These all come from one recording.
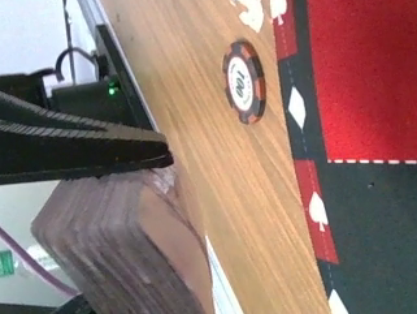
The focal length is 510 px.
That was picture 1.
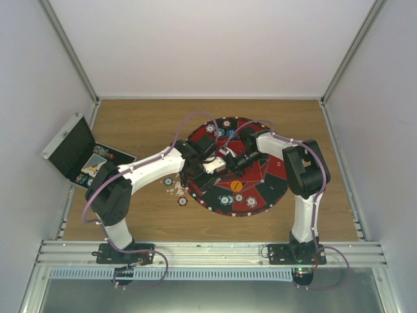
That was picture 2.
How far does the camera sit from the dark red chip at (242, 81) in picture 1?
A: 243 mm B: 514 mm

A

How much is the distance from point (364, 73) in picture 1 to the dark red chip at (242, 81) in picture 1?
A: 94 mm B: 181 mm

A

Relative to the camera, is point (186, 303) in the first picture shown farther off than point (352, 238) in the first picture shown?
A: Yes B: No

B

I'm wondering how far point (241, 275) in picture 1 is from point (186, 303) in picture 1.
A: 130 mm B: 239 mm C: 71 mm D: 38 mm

B

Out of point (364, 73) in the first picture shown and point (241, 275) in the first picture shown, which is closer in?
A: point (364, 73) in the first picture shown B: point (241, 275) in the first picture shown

A

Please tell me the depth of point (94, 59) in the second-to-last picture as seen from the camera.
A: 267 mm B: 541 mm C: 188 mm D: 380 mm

B

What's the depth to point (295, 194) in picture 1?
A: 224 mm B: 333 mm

A

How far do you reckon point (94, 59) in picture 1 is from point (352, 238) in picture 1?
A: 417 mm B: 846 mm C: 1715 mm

A

